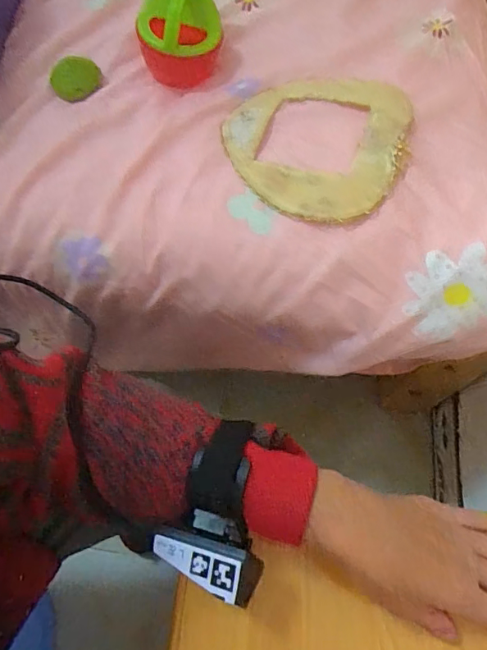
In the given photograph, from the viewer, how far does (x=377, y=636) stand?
1.042 ft

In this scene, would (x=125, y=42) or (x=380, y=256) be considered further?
(x=125, y=42)

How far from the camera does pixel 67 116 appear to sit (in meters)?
0.454

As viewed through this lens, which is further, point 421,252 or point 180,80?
point 180,80

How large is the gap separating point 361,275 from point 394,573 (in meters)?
0.216

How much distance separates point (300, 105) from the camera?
1.469 ft

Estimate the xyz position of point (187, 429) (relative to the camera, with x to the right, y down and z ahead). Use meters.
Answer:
(-0.036, 0.067, 0.304)

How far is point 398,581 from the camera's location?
10.66 inches

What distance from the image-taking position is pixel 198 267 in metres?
0.406

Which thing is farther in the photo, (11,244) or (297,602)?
(11,244)

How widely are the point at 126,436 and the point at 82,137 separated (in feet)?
0.977

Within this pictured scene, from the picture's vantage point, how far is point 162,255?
40.8 centimetres

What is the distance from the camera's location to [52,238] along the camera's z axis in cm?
41.5

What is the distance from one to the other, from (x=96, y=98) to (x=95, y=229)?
14.2cm

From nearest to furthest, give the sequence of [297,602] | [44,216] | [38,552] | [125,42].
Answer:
[297,602] → [38,552] → [44,216] → [125,42]

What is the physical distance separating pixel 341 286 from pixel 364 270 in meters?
0.022

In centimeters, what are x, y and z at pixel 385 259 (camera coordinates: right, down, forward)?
(11.5, -5.3, 38.6)

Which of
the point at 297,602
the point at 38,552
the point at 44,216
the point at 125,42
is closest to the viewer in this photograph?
the point at 297,602

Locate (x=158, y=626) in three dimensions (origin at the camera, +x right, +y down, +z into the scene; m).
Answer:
(-0.125, 0.445, 0.702)

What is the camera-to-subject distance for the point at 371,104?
433mm

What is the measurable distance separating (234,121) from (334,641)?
1.404 ft

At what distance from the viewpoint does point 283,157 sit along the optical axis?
419mm

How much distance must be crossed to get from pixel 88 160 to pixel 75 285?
4.63 inches
